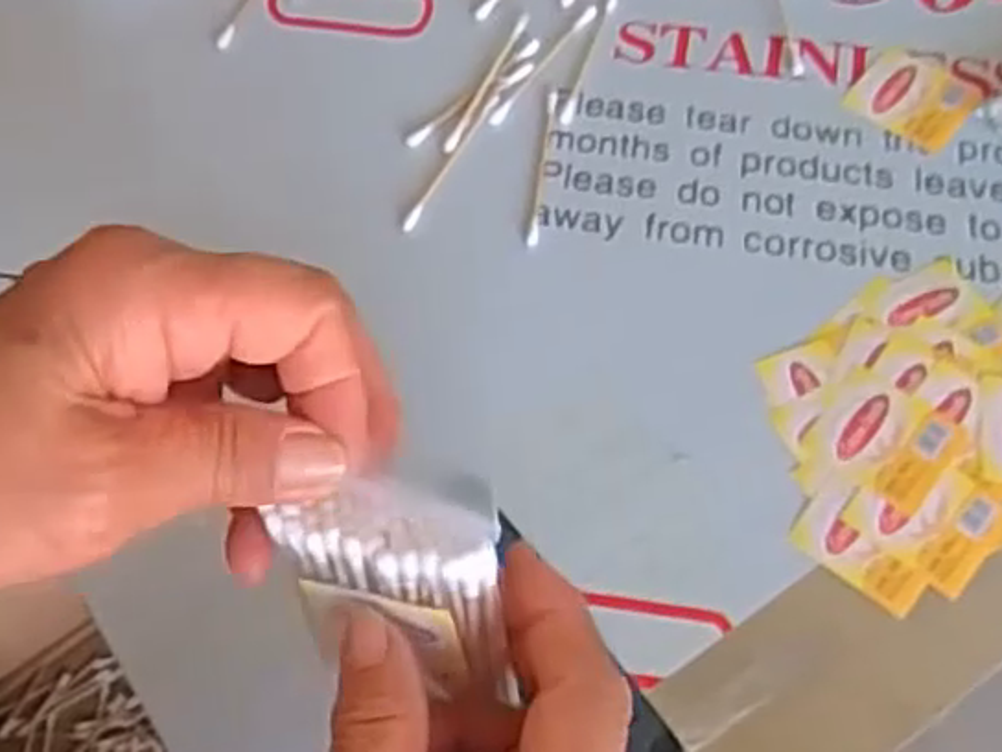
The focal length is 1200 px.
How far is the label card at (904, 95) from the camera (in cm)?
47.4
